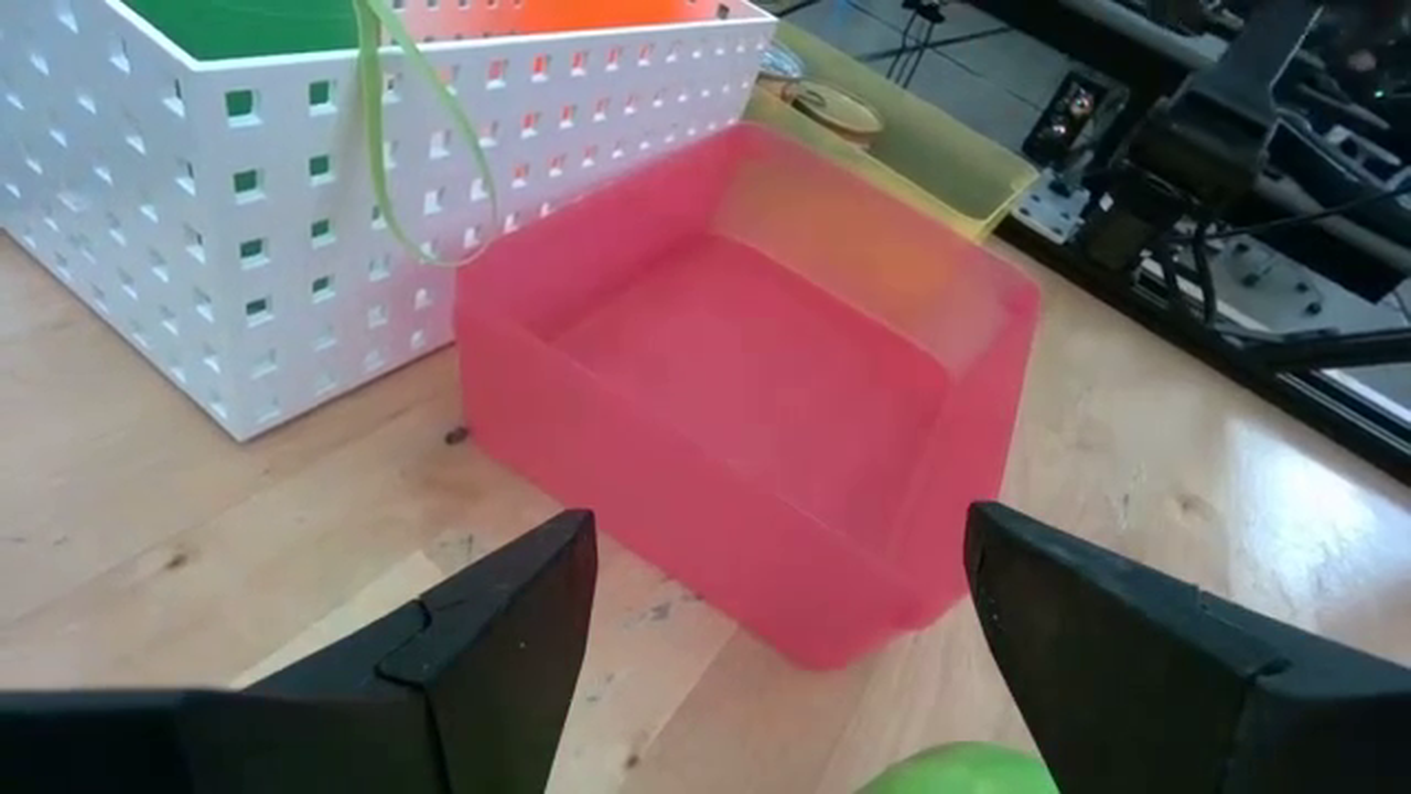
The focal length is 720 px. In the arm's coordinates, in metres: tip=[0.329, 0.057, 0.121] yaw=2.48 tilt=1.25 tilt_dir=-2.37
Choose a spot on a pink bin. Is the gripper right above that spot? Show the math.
Pink bin: at (772, 400)
Where the gripper would land: below the picture
Offset right in the picture ≈ 0.065 m
Offset up in the picture ≈ 0.189 m
Picture right, in the arm's axes = (cos(yaw), sin(yaw)) = (cos(2.48), sin(2.48)) = (-0.789, 0.614)
Picture up, in the arm's axes = (-sin(yaw), cos(yaw)) = (-0.614, -0.789)
Move = offset right · picture right + offset up · picture up = 0.065 · (-0.789, 0.614) + 0.189 · (-0.614, -0.789) = (-0.167, -0.109) m
Goal = tip + move = (0.329, 0.057) + (-0.167, -0.109) = (0.162, -0.052) m
Length of the move = √((-0.167)² + (-0.109)²) = 0.199 m
Lined up (within 0.02 m)? 0.199 ≥ 0.02, so no
